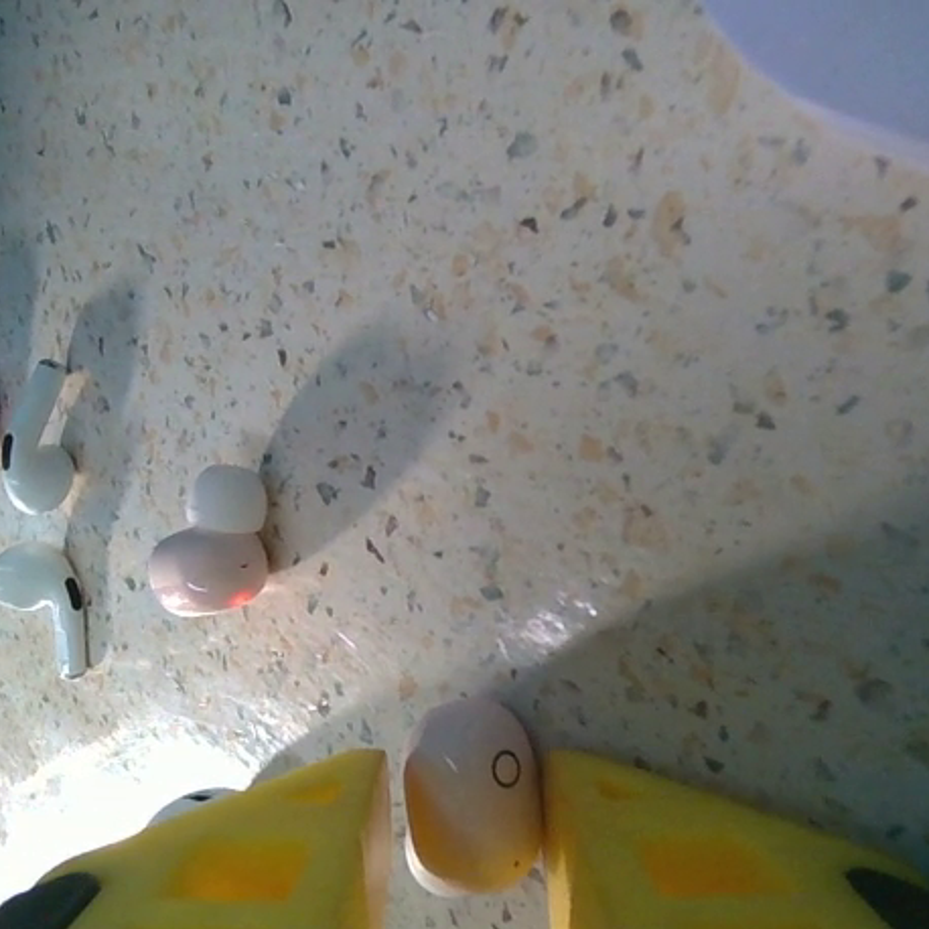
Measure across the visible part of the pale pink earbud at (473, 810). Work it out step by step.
Real size ≈ 2.1 cm
Edge pixels: (473, 698), (473, 893)
Size in pixels = 893 - 698 = 195 px
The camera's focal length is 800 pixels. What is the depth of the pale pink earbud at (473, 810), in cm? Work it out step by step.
Distance from the camera = focal length × real size / size in pixels = 800 × 2.1 / 195 = 8.6 cm
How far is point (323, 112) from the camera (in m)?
0.104
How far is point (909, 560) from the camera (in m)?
0.065
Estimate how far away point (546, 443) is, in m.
0.088
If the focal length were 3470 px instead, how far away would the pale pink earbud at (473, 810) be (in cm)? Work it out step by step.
Distance from the camera = focal length × real size / size in pixels = 3470 × 2.1 / 195 = 37.4 cm
